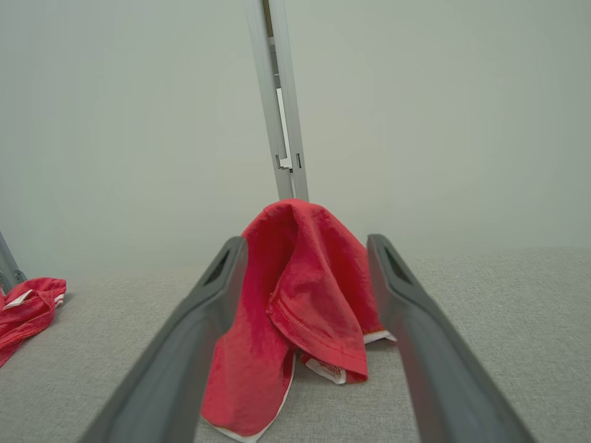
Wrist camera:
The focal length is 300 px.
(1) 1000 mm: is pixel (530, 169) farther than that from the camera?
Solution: No
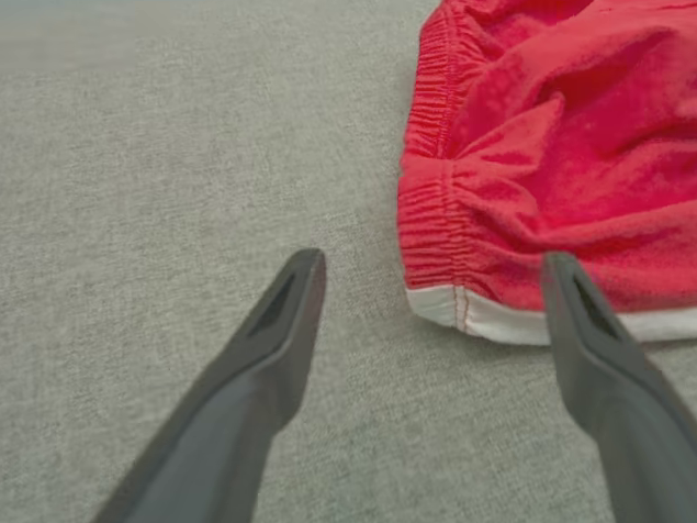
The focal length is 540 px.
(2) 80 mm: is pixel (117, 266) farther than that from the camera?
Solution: Yes
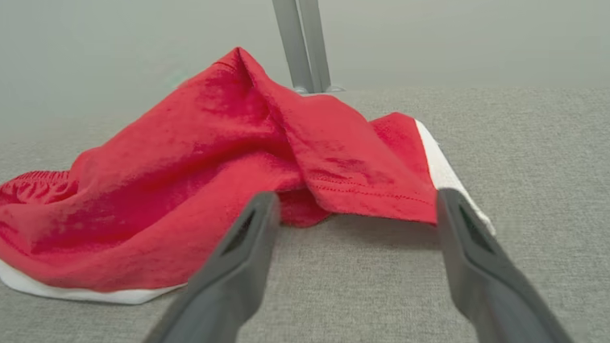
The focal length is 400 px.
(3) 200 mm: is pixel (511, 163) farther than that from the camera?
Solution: Yes
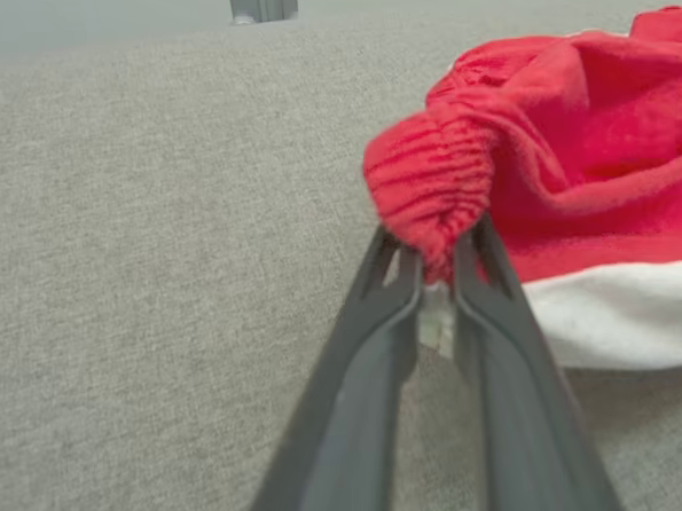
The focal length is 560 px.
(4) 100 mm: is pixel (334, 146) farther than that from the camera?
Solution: Yes
